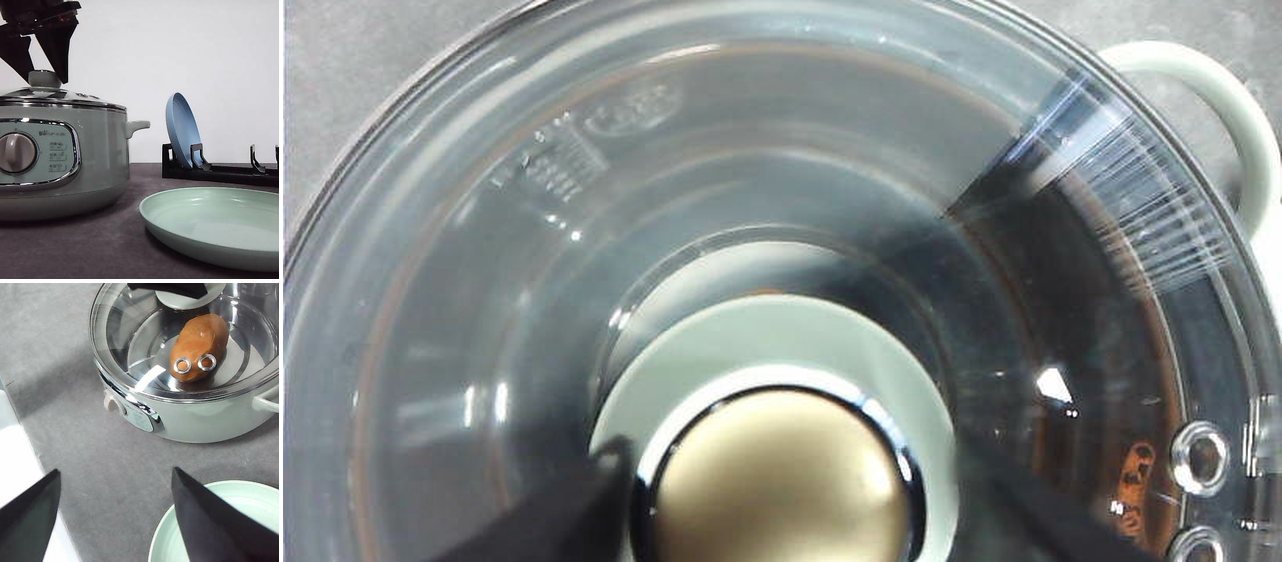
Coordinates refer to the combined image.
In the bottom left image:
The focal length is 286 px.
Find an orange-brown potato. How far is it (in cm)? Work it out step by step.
Pixel: (199, 346)
Endpoints: (179, 382), (220, 316)
Size in the image = sqrt((220 - 179)^2 + (382 - 316)^2) = 78 px
Actual size: about 9.2 cm
Distance = focal length * actual size / size in the image = 286 * 9.2 / 78 = 33.7 cm
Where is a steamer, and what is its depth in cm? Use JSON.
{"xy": [205, 379], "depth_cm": 36.8}
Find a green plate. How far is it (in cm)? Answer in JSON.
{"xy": [267, 507], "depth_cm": 32.6}
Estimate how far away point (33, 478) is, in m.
0.434
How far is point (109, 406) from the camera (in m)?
0.346
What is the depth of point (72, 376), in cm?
49.6
